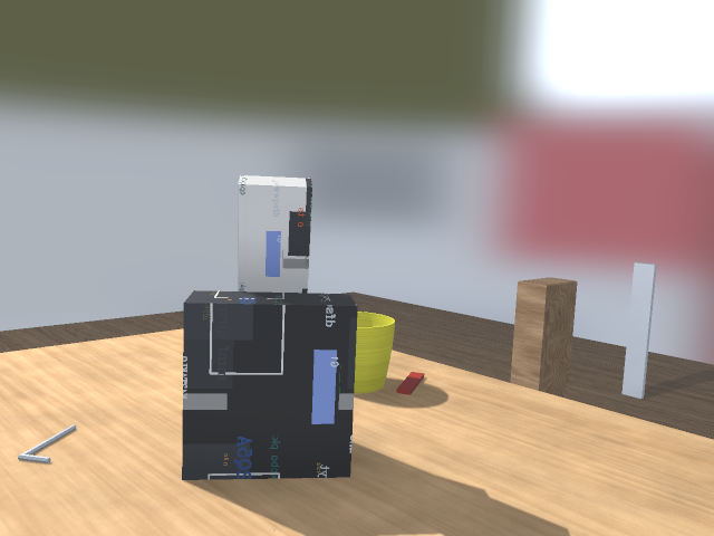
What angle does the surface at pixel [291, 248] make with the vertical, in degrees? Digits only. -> 15
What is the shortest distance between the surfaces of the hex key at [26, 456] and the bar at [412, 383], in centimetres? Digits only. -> 27
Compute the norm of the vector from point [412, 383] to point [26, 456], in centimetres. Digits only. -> 32
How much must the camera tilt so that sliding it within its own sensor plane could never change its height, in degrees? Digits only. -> 83
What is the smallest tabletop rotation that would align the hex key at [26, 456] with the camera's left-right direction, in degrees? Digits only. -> 80
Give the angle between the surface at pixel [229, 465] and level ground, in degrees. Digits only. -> 90
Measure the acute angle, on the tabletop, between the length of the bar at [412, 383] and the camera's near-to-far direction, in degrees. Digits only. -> 17
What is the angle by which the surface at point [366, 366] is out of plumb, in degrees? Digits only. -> 8
